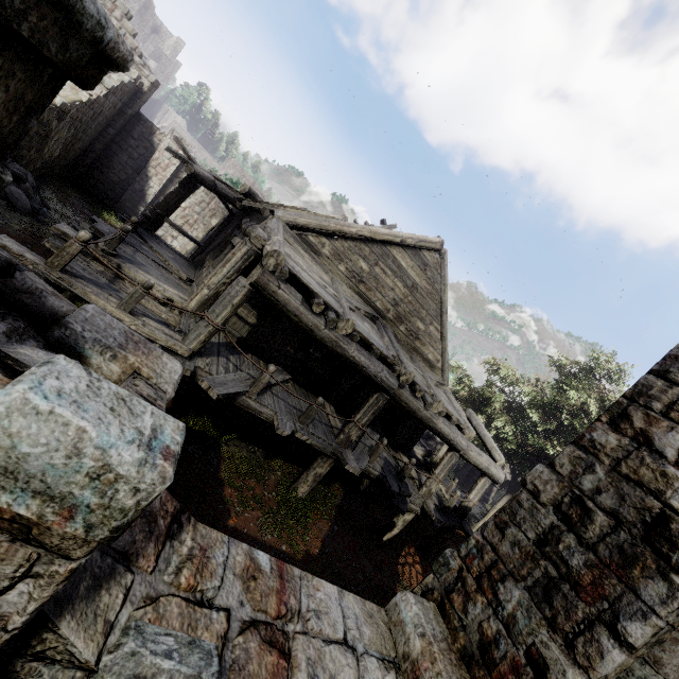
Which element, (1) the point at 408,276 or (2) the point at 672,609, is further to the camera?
(1) the point at 408,276

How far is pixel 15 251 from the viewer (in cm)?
502

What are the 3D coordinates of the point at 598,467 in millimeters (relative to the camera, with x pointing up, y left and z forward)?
(-1192, -2419, 3166)

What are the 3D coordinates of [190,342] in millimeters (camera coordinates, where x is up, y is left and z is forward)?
(-51, 2864, 6523)

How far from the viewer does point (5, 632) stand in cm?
103

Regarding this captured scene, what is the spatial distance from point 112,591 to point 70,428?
1424mm

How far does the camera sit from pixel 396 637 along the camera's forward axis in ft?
9.80

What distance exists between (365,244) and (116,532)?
9.49 m

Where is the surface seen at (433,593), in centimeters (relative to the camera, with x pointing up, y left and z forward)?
(-262, -97, 351)

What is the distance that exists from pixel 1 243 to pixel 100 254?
232cm

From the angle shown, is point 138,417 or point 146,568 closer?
point 138,417

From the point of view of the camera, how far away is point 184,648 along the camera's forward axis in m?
1.81

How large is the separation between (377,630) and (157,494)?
294 cm

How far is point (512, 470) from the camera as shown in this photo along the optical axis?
1834 centimetres

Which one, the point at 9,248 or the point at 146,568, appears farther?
the point at 9,248

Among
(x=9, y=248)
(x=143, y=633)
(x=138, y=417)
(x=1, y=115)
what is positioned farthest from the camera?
(x=9, y=248)

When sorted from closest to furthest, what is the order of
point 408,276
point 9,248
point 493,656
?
point 493,656
point 9,248
point 408,276

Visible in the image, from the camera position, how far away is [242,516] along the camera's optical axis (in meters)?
7.41

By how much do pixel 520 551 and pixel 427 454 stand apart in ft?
42.8

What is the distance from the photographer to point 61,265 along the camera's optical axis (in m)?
5.41

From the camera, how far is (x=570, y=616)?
2.69m

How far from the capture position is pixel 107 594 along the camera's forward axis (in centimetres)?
168

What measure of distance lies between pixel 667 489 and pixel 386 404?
9.42 meters
